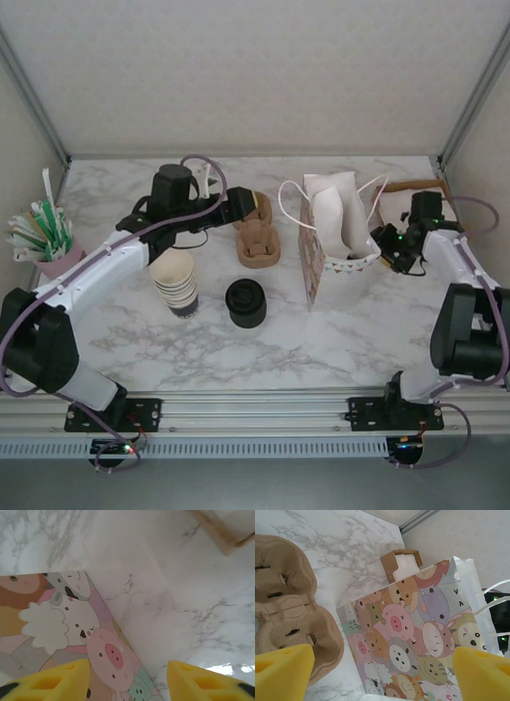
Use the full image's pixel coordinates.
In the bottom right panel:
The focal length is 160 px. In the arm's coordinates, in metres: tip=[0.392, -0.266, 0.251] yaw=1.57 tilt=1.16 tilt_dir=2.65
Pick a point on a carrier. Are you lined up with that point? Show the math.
Carrier: pixel (291, 610)
Going straight down, the gripper lands at: (273, 665)
Gap right in the image ≈ -0.017 m, ignoring height (the point only appears right of the landing spot because of the viewpoint)
Gap up in the image ≈ 0.067 m
Image right, in the arm's axes = (cos(yaw), sin(yaw)) = (cos(1.57), sin(1.57)) = (0.001, 1.000)
Image up, in the arm's axes = (-sin(yaw), cos(yaw)) = (-1.000, 0.001)
Move = gap right × image right + gap up × image up = -0.017 × (0.001, 1.000) + 0.067 × (-1.000, 0.001) = (-0.067, -0.017) m
New position = tip + move = (0.392, -0.266) + (-0.067, -0.017) = (0.325, -0.283) m
Length of the move = √((-0.067)² + (-0.017)²) = 0.069 m
Lined up (within 0.02 m)? 0.069 ≥ 0.02, so no
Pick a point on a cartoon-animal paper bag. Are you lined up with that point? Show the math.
Cartoon-animal paper bag: pixel (414, 629)
Going straight down, the gripper lands at: (273, 665)
Gap right in the image ≈ 0.120 m
Gap up in the image ≈ 0.049 m
Image right, in the arm's axes = (cos(yaw), sin(yaw)) = (cos(1.57), sin(1.57)) = (0.001, 1.000)
Image up, in the arm's axes = (-sin(yaw), cos(yaw)) = (-1.000, 0.001)
Move = gap right × image right + gap up × image up = 0.120 × (0.001, 1.000) + 0.049 × (-1.000, 0.001) = (-0.049, 0.120) m
New position = tip + move = (0.392, -0.266) + (-0.049, 0.120) = (0.343, -0.146) m
Length of the move = √((-0.049)² + 0.120²) = 0.130 m
Lined up (within 0.02 m)? 0.130 ≥ 0.02, so no
